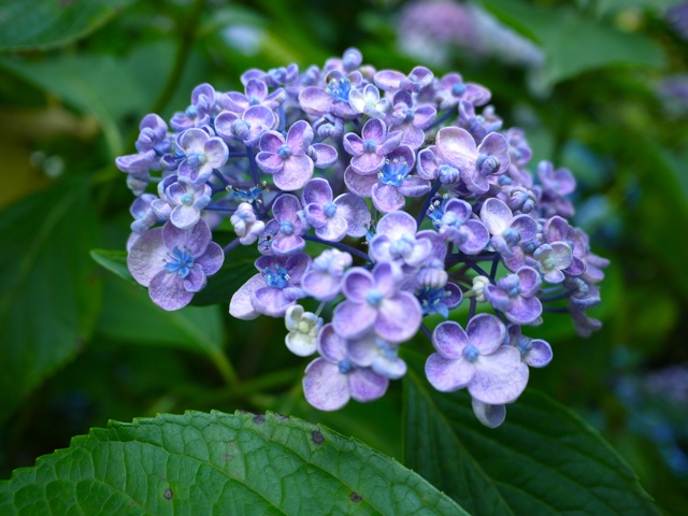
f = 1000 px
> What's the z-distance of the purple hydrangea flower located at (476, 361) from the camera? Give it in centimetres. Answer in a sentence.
I'd say 28.5 centimetres.
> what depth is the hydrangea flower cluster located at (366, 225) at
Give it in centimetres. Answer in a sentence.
Its depth is about 29.9 centimetres.
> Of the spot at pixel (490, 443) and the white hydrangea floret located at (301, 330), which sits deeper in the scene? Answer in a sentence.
The spot at pixel (490, 443) is the farther one.
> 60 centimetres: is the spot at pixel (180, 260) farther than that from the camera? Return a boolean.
false
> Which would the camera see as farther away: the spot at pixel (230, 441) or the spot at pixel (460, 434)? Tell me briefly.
Looks like the spot at pixel (460, 434).
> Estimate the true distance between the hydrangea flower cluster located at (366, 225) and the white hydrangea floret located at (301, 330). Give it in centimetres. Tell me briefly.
About 3.9 centimetres.
